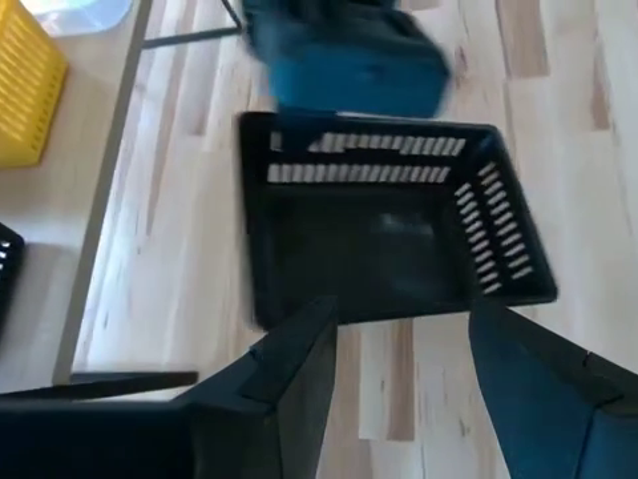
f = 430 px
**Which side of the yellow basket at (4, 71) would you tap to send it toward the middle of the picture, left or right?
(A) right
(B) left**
B

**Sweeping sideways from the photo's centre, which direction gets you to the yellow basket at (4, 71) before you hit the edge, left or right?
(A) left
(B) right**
A

